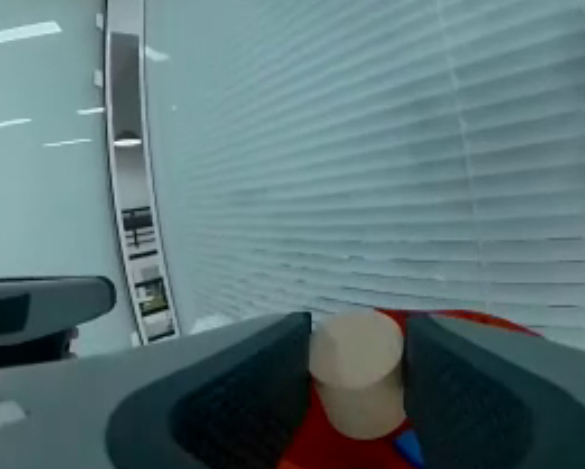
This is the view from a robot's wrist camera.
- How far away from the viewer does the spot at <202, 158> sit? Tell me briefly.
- The depth of the spot at <202, 158> is 71.4 centimeters.
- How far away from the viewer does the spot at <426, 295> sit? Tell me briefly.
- The depth of the spot at <426, 295> is 36.0 centimeters.
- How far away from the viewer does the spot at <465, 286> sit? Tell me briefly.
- The depth of the spot at <465, 286> is 32.2 centimeters.
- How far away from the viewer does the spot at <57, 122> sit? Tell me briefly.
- The depth of the spot at <57, 122> is 154.0 centimeters.
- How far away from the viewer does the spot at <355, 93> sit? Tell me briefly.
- The depth of the spot at <355, 93> is 37.1 centimeters.
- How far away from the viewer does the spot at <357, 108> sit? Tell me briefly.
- The depth of the spot at <357, 108> is 37.4 centimeters.
